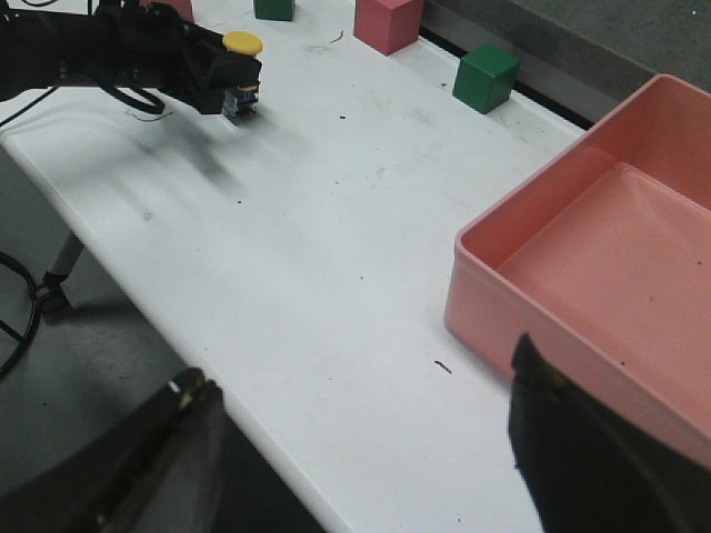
What's the left-right separation from the fingertips to the pink bin near (591, 260)?
21 cm to the right
Distance from the jaw tips to the pink bin near (591, 260) along the approach axis?
approximately 36 cm
